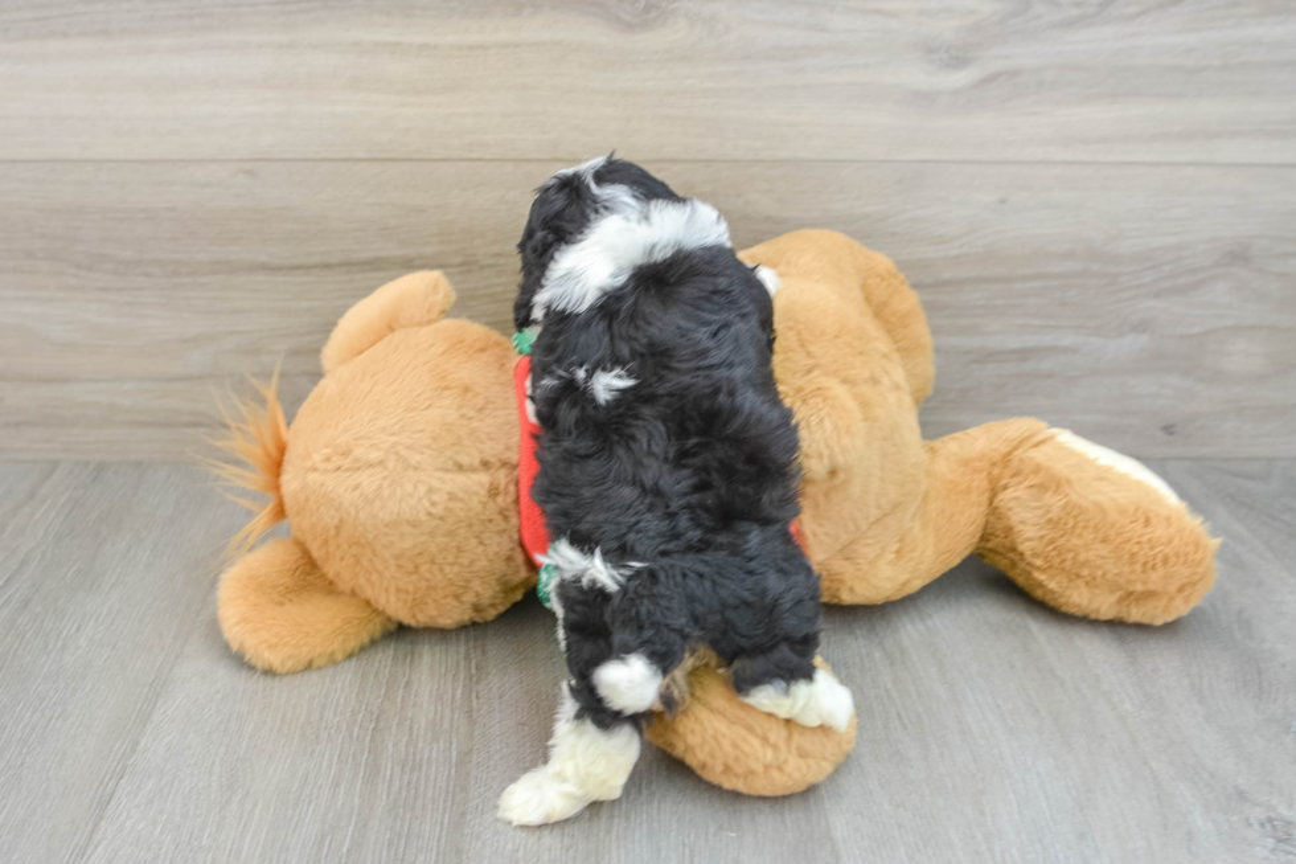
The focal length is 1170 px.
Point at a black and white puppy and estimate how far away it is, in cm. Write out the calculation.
Pixel: (659, 475)
Edge pixels: (616, 793), (638, 168)
Span in the image = √((638 − 616)² + (793 − 168)²) = 625 px
Physical span ≈ 26.6 cm
Depth = focal length × physical span / span in the image = 1170 × 26.6 / 625 = 49.8 cm
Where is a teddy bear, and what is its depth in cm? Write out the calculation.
Pixel: (865, 492)
Edge pixels: (214, 469), (1214, 540)
Span in the image = √((1214 − 214)² + (540 − 469)²) = 1003 px
Physical span ≈ 51.2 cm
Depth = focal length × physical span / span in the image = 1170 × 51.2 / 1003 = 59.7 cm
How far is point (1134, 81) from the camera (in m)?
0.67
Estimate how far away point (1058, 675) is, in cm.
60.1
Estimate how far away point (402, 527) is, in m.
0.57
